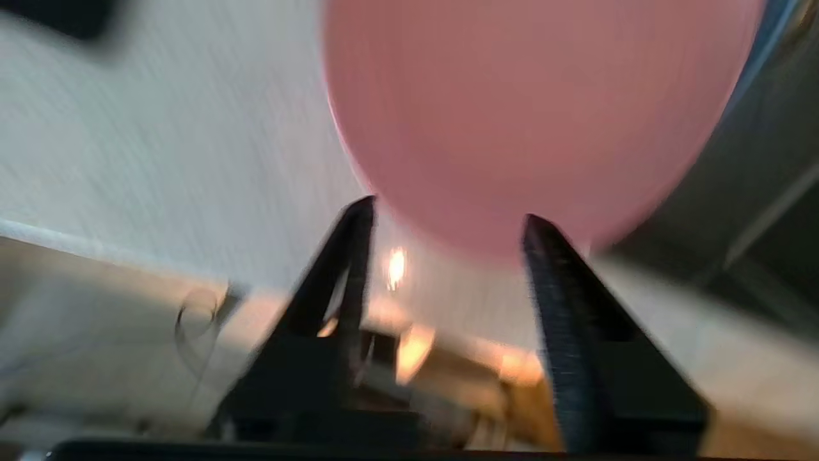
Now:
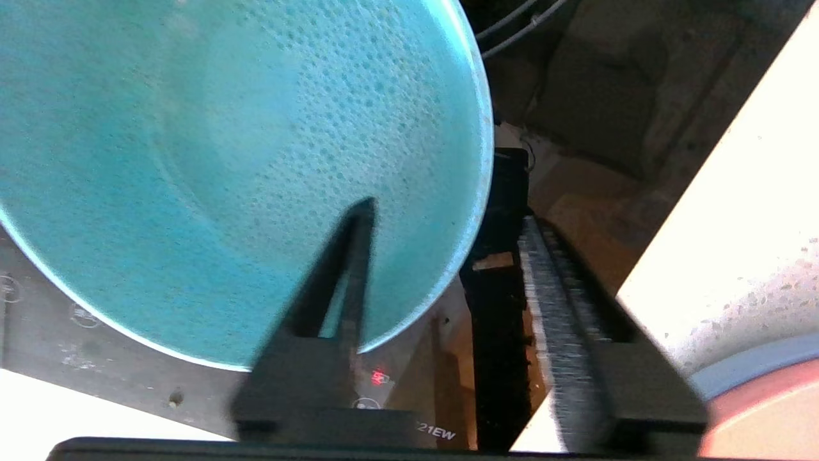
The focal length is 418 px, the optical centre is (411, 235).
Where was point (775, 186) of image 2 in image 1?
out of view
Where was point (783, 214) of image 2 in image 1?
out of view
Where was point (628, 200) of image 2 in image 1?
out of view
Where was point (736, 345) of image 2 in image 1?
out of view
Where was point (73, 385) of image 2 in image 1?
out of view
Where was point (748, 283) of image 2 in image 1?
out of view
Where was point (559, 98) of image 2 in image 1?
out of view
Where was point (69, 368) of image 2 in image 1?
out of view
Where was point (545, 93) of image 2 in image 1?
out of view
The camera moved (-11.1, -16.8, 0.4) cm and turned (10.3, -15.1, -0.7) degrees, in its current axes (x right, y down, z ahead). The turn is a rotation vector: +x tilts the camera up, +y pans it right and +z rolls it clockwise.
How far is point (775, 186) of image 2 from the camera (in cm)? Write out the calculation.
In image 1: out of view, so can't triangulate
Depth by eye ≈ 14.5 cm
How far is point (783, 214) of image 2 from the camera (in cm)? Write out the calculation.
In image 1: out of view, so can't triangulate
Depth by eye ≈ 14.9 cm
